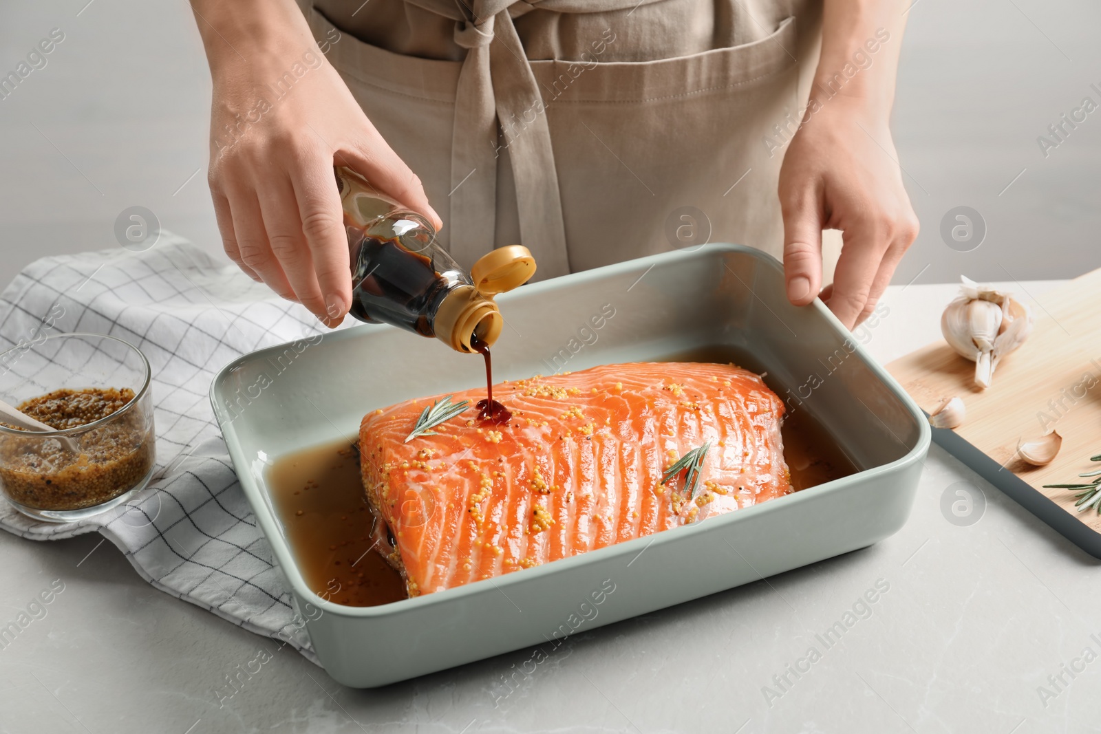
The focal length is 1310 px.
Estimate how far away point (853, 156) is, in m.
0.686
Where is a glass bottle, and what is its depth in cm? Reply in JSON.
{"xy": [422, 271], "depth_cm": 58.8}
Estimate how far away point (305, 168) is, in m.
0.577
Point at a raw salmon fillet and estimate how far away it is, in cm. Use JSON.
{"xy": [567, 468], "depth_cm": 62.4}
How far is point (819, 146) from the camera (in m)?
0.691
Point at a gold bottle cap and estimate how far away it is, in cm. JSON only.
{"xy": [467, 319], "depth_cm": 57.2}
